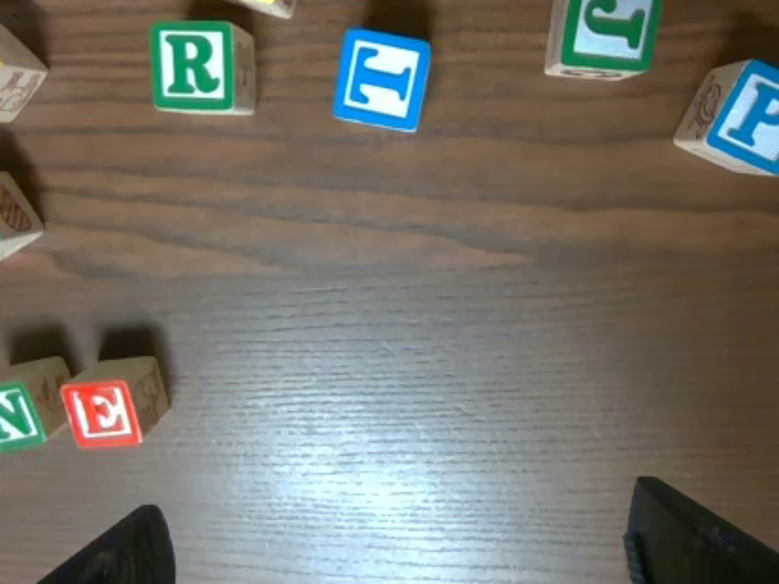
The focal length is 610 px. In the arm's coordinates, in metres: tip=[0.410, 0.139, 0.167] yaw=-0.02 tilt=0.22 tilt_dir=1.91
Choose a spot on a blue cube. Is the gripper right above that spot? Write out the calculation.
Blue cube: at (383, 59)
Where the gripper would land: (413, 309)
Offset right in the image ≈ -0.011 m
Offset up in the image ≈ 0.096 m
Image right, in the arm's axes = (cos(yaw), sin(yaw)) = (cos(-0.02), sin(-0.02)) = (1.000, -0.020)
Image up, in the arm's axes = (-sin(yaw), cos(yaw)) = (0.020, 1.000)
Move = offset right × image right + offset up × image up = -0.011 × (1.000, -0.020) + 0.096 × (0.020, 1.000) = (-0.009, 0.096) m
Goal = tip + move = (0.410, 0.139) + (-0.009, 0.096) = (0.401, 0.235) m
Length of the move = √((-0.009)² + 0.096²) = 0.096 m
Lined up (within 0.02 m)? 0.096 ≥ 0.02, so no
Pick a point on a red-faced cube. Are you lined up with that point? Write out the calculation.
Red-faced cube: at (116, 398)
Where the gripper would land: (413, 309)
Offset right in the image ≈ -0.122 m
Offset up in the image ≈ -0.034 m
Image right, in the arm's axes = (cos(yaw), sin(yaw)) = (cos(-0.02), sin(-0.02)) = (1.000, -0.020)
Image up, in the arm's axes = (-sin(yaw), cos(yaw)) = (0.020, 1.000)
Move = offset right × image right + offset up × image up = -0.122 × (1.000, -0.020) + (-0.034) × (0.020, 1.000) = (-0.123, -0.032) m
Goal = tip + move = (0.410, 0.139) + (-0.123, -0.032) = (0.287, 0.107) m
Length of the move = √((-0.123)² + (-0.032)²) = 0.127 m
Lined up (within 0.02 m)? 0.127 ≥ 0.02, so no
